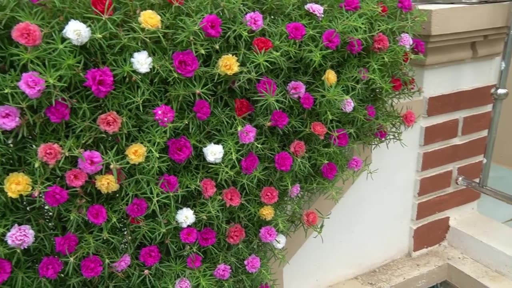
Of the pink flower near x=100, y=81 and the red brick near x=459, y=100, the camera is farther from the red brick.
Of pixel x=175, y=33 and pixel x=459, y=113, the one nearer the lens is pixel x=175, y=33.
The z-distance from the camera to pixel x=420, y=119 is 1.8 m.
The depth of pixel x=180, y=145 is 1.3 m.
